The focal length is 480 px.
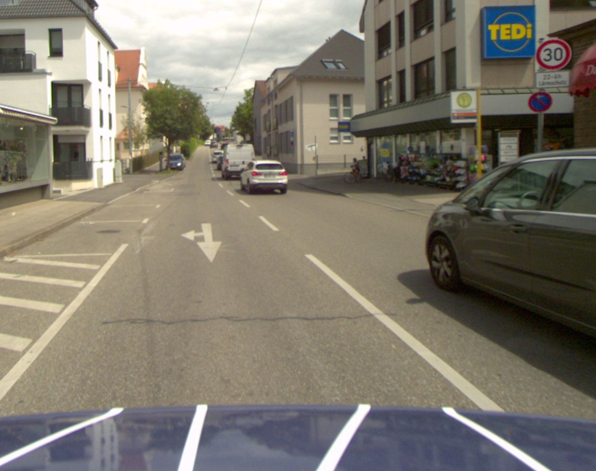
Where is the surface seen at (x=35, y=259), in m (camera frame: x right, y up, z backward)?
(-4.78, -0.48, -8.11)

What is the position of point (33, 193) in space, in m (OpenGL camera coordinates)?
(-9.96, 1.48, -16.47)

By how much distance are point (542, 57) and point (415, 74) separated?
16.1 meters

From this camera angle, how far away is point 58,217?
521 inches

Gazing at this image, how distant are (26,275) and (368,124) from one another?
79.6 feet

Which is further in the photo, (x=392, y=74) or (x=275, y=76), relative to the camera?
(x=275, y=76)

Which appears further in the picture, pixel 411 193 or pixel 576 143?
pixel 411 193

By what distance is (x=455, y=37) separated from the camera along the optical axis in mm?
20810

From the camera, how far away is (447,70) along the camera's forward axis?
2208 centimetres

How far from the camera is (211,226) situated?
12.7 metres

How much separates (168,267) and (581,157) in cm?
909

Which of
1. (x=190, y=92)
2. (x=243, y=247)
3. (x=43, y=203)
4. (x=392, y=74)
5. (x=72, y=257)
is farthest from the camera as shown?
(x=190, y=92)

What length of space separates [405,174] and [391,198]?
5709 mm

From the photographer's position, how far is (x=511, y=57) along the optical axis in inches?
791

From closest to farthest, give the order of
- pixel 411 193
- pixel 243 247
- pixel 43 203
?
pixel 243 247
pixel 43 203
pixel 411 193

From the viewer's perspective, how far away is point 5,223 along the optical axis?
11.7 metres

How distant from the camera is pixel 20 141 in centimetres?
1700

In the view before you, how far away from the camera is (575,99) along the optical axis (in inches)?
390

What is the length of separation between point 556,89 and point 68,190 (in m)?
22.5

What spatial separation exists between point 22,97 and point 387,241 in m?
21.8

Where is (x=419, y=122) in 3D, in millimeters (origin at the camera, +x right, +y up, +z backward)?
(5105, 5048, -22127)

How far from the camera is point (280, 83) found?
159 ft
